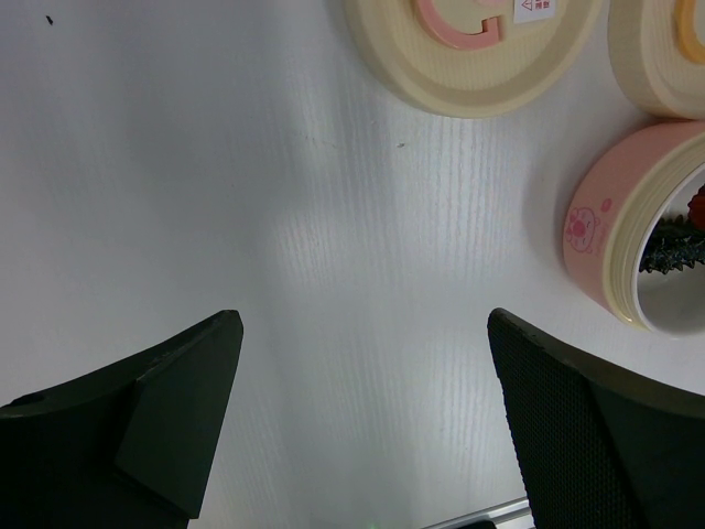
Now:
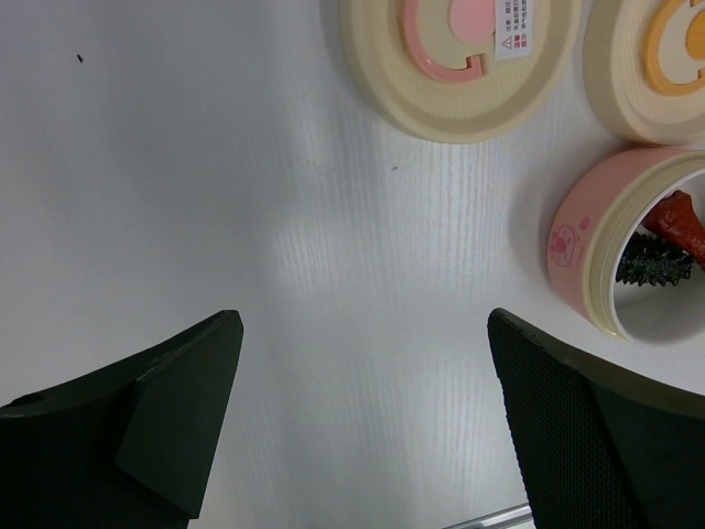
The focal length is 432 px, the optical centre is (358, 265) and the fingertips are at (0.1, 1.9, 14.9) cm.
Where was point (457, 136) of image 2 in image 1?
[471, 109]
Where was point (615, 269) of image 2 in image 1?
[639, 255]
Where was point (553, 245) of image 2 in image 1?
[570, 228]
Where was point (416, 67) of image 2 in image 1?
[427, 32]
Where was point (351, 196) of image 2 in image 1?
[354, 176]
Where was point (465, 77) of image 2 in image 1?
[480, 43]
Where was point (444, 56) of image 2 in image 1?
[458, 19]
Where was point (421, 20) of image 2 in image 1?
out of view
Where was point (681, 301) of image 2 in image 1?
out of view
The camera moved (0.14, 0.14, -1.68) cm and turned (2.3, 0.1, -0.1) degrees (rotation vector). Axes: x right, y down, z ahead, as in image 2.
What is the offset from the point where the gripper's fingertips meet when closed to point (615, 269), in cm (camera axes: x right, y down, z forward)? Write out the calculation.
Same point in image 1: (639, 255)
Lens distortion: small
With the camera's turn undone = (639, 255) rotated by (-2.3, -0.1, 0.1) degrees = (638, 273)
Disparity in x = 638 - 615 = 23 px
Pixels from centre = 638 - 358 = 280 px
Depth = (focal length * move right - pixels from centre * move ahead) / disparity = (432 * 0.14 - 280 * (-1.68)) / 23 = (60.48 - (-470.4)) / 23 = 530.88 / 23 = 23.1 cm
Right of the camera ≈ 14.0 cm
Down from the camera ≈ 0.2 cm
Offset = (right, down, depth) - fingertips = (14.0, 0.2, 23.1) - (0.1, 1.9, 14.9) = (13.9, -1.7, 8.2) cm
Between the fingers? no
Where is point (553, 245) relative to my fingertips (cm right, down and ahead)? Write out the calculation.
Same point in image 1: (570, 228)
Lens distortion: small
With the camera's turn undone = (570, 228) rotated by (-2.3, -0.1, 0.1) degrees = (569, 246)
Disparity in x = 569 - 553 = 16 px
Pixels from centre = 569 - 358 = 211 px
Depth = (focal length * move right - pixels from centre * move ahead) / disparity = (432 * 0.14 - 211 * (-1.68)) / 16 = (60.48 - (-354.48)) / 16 = 414.96 / 16 = 25.9 cm
Right of the camera = (x - centre x) * depth / focal length = (553 - 358) * 25.9 / 432 = 11.7 cm
Down from the camera = (y - centre y) * depth / focal length = (245 - 265) * 25.9 / 432 = -1.2 cm
Offset = (right, down, depth) - fingertips = (11.7, -1.2, 25.9) - (0.1, 1.9, 14.9) = (11.6, -3.1, 11.0) cm
Between the fingers? no
